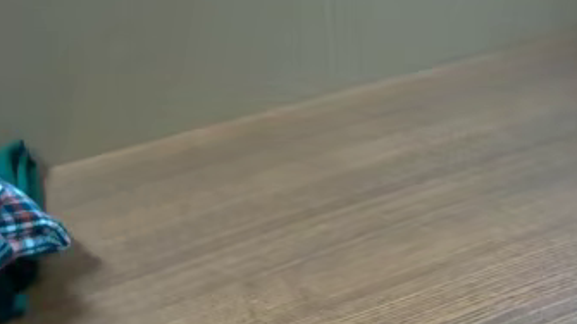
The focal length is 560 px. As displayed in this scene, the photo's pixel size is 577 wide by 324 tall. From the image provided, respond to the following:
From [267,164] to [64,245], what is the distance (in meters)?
0.20

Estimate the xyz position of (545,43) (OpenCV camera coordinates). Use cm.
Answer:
(32.1, -14.8, 71.3)

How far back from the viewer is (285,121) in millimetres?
615

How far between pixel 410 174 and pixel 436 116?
0.382ft

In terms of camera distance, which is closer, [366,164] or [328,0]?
[366,164]

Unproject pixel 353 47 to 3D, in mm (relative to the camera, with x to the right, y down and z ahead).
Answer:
(74, -132, 649)

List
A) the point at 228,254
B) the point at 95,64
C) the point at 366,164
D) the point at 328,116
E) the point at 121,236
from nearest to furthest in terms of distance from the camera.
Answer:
the point at 228,254 < the point at 121,236 < the point at 366,164 < the point at 95,64 < the point at 328,116

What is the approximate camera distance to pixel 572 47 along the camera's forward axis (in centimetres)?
68.8

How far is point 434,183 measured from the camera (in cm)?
46.8

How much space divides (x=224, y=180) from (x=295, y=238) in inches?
4.70

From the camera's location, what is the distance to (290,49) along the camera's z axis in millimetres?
625

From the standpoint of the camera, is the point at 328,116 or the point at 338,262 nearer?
the point at 338,262

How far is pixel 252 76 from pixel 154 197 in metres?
0.19

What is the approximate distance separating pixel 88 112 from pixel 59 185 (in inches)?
3.26

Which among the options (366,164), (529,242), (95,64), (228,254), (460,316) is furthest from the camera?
(95,64)

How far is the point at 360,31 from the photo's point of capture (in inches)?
25.37

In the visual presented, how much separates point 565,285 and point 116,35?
0.45 m

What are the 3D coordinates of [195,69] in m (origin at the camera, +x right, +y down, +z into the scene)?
(-0.101, -0.099, 0.600)

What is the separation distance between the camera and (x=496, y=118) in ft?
1.81

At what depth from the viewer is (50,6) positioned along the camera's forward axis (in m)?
0.52

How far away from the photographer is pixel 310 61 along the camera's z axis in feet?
2.10

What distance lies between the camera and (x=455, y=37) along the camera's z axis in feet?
2.26
